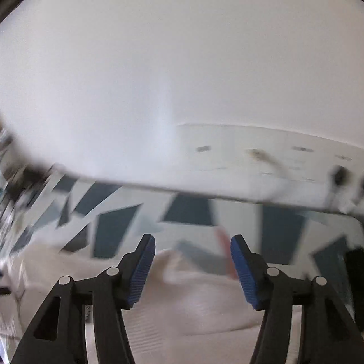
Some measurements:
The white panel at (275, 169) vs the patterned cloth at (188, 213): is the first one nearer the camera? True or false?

True

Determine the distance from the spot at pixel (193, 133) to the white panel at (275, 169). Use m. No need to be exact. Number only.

0.13

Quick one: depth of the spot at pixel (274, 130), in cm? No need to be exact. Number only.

19

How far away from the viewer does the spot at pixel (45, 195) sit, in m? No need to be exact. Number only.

0.44

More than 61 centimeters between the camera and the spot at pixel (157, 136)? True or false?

False

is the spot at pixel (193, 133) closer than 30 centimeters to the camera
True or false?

True

